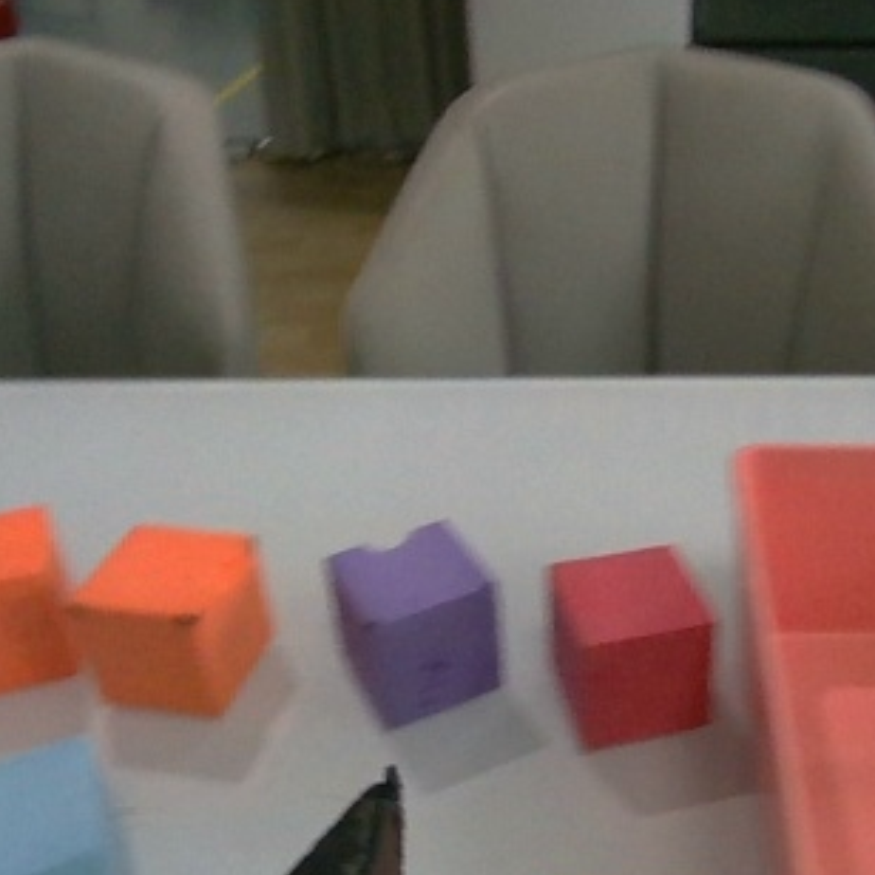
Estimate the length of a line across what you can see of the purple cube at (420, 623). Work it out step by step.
Physical span: about 7.6 cm
Edges: (398, 549), (447, 709)
Apparent span = sqrt((447 - 398)^2 + (709 - 549)^2) = 167 px
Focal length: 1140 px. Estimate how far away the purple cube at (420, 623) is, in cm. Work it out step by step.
Distance from the camera = focal length * physical span / apparent span = 1140 * 7.6 / 167 = 51.9 cm
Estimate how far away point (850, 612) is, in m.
0.55
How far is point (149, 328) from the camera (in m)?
0.95
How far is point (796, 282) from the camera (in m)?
0.94
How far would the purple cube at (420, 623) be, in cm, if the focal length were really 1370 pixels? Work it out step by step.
Distance from the camera = focal length * physical span / apparent span = 1370 * 7.6 / 167 = 62.3 cm
